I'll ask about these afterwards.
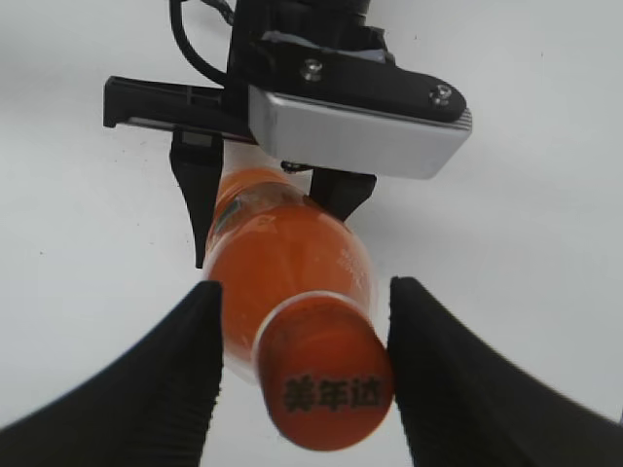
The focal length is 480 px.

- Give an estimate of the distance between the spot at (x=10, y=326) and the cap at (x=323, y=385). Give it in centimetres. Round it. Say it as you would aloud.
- twenty-eight centimetres
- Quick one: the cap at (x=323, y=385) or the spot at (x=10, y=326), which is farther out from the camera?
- the spot at (x=10, y=326)
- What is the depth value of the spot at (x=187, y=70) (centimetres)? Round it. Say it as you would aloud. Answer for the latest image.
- thirty-one centimetres
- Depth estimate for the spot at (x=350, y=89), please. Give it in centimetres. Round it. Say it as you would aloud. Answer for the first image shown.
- fifteen centimetres
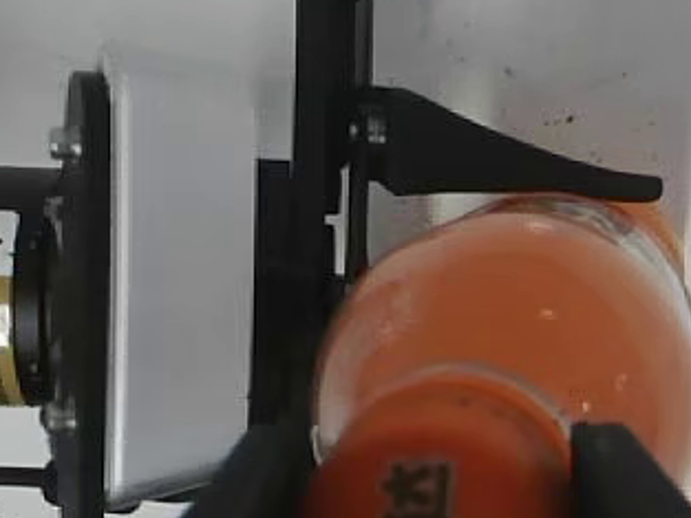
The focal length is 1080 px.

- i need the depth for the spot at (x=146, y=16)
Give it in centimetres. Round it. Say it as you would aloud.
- thirty-eight centimetres
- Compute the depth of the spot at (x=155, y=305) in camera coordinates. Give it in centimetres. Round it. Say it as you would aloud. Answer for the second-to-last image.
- thirty-three centimetres
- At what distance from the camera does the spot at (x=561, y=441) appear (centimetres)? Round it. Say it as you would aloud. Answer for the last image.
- eleven centimetres
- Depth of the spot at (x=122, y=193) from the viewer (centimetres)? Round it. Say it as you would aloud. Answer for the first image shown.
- thirty-one centimetres
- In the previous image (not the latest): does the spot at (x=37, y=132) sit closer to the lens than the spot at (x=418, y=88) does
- nope
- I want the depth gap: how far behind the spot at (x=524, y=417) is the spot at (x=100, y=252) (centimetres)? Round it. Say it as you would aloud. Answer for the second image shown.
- seven centimetres
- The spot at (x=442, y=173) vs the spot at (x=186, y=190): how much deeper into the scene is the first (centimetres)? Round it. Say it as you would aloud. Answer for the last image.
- seven centimetres
